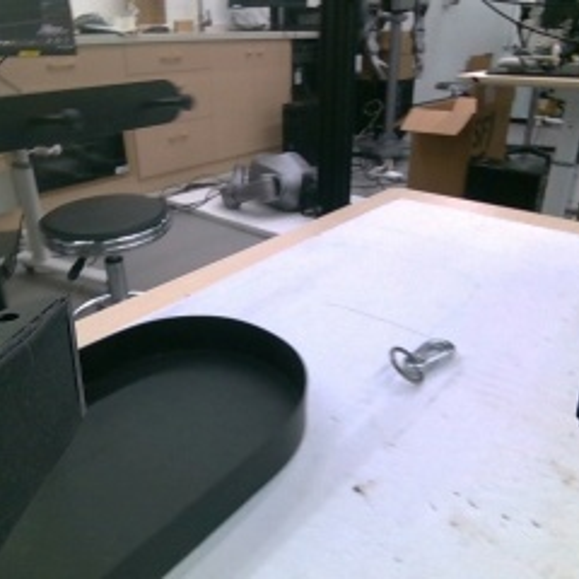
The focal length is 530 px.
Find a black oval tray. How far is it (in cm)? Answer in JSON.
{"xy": [249, 363], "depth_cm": 38.1}
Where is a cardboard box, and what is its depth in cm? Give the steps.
Position in the image: (442, 133)
Edges: (413, 141), (505, 141)
Apparent span = 505 - 413 = 92 px
Real span ≈ 41.4 cm
Distance from the camera = focal length × real span / apparent span = 530 × 41.4 / 92 = 238.5 cm
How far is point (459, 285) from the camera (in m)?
0.49
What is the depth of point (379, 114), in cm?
360.5
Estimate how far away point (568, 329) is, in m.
0.42
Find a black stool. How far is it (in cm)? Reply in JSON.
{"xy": [104, 223], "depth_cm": 124.9}
